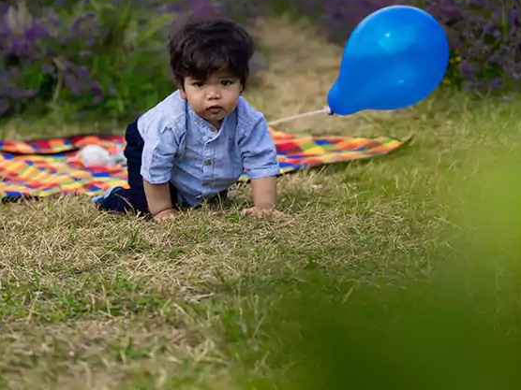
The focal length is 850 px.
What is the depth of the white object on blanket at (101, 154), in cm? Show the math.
Endpoints: (78, 156), (124, 156)
True size ≈ 21.4 cm
Size in pixels = 124 − 78 = 46 px
Depth = focal length × true size / size in pixels = 850 × 21.4 / 46 = 395.4 cm
